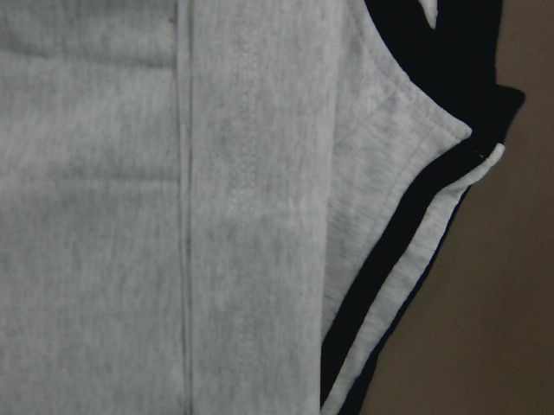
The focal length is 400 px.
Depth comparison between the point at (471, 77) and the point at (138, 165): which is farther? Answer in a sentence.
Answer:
The point at (471, 77) is the more distant one.
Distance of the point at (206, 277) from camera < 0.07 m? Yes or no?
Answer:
no
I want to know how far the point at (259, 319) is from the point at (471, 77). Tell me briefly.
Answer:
Best guess: 0.126 m.
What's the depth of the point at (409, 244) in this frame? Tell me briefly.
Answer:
Roughly 0.159 m.
